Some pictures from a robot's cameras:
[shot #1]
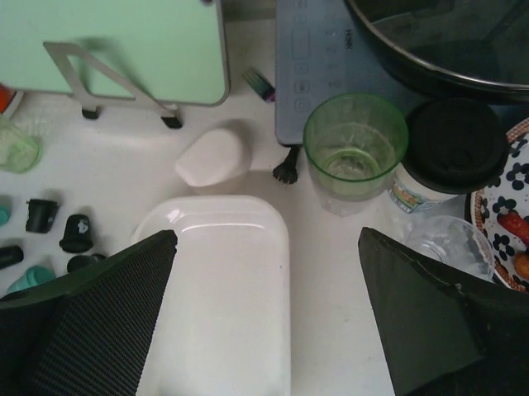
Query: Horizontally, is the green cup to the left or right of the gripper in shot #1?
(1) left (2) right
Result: 2
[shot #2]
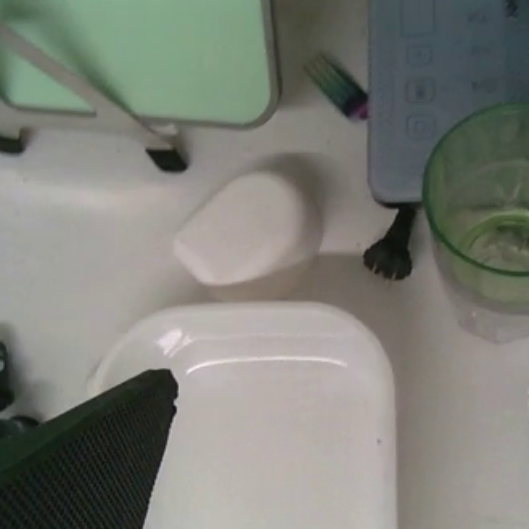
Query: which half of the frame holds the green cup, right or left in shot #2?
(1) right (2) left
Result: 1
